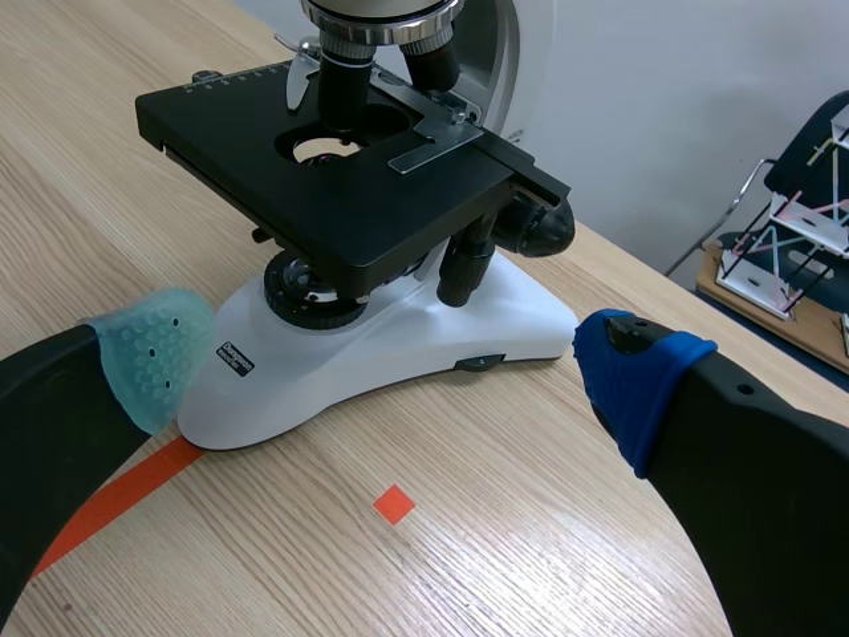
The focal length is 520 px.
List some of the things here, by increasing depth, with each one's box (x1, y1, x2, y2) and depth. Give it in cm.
white and black microscope: [137, 0, 577, 450], 23.5 cm
red tape strip: [33, 437, 203, 577], 30.4 cm
small red square: [374, 484, 414, 526], 32.5 cm
white structure with sticks: [716, 107, 849, 320], 108.6 cm
brown wooden board: [696, 246, 849, 373], 109.0 cm

